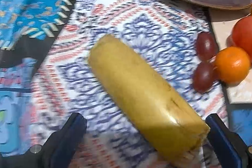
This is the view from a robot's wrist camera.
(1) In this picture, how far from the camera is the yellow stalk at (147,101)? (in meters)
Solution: Depth: 0.102 meters.
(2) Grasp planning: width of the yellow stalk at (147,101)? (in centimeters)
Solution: 3.7 centimeters, roughly.
